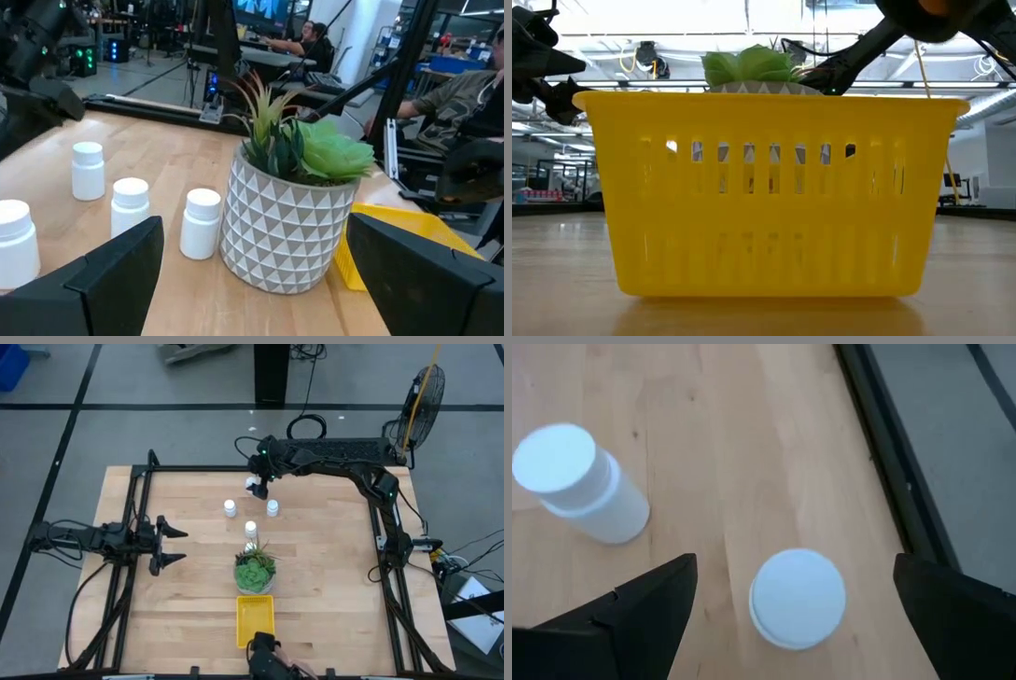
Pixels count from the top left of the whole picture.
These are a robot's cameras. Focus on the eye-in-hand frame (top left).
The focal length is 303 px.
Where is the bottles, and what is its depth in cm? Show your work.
Location: (131, 205)
Edge pixels: (111, 208), (149, 208)
Apparent size = 149 − 111 = 38 px
Physical size ≈ 3.8 cm
Distance = focal length × physical size / apparent size = 303 × 3.8 / 38 = 30.3 cm
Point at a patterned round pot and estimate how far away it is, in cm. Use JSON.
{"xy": [283, 233], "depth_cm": 27.5}
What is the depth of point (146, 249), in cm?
8.9
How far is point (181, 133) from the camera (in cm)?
70.3
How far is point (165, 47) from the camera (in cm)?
467.0
